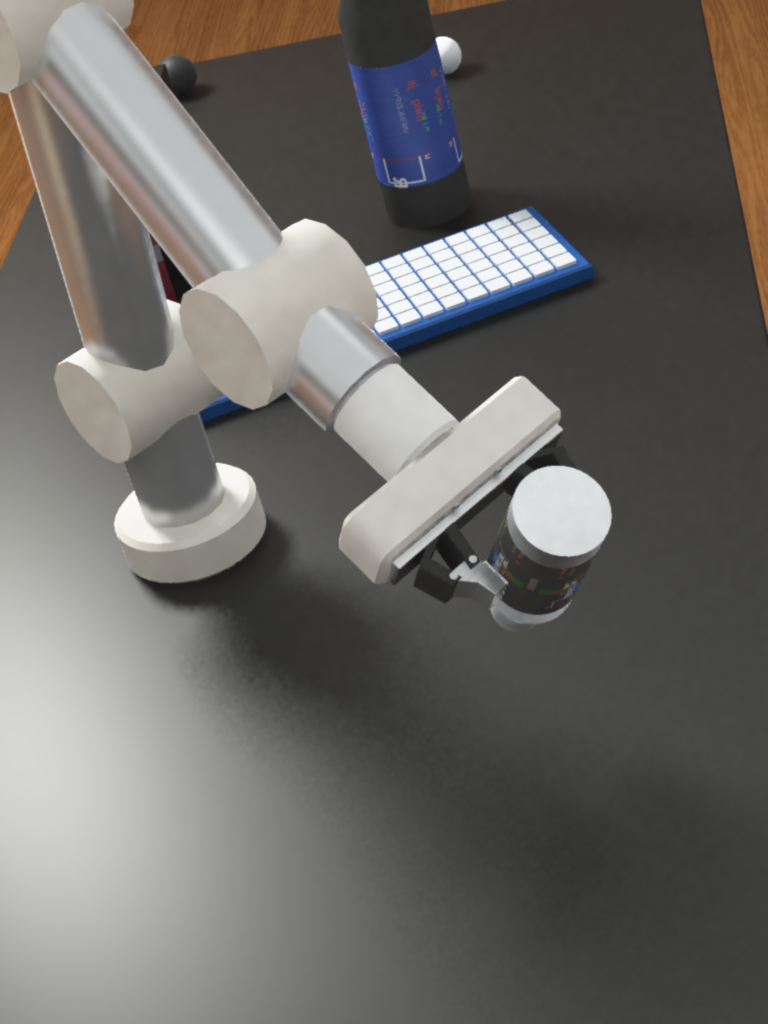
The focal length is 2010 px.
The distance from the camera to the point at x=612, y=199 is 1.7 m.
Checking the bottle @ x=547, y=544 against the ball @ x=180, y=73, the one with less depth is the bottle.
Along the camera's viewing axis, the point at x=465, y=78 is 2.0 m out.
